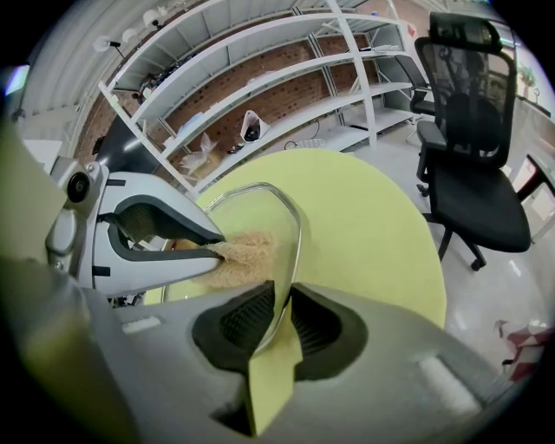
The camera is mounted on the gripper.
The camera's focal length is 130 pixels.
### Does pixel <241, 126> appear closer to the camera than pixel <204, 137> in this picture? Return a boolean.
false

### How far into the scene is pixel <395, 204>, counting from the camera (m)?
0.115

### Nearer to camera: pixel <233, 227>, or pixel <373, 154>?
pixel <233, 227>

### distance camera pixel <179, 166>
Use m.
1.422

### dist pixel <233, 227> to pixel <373, 154> (m)?
1.686

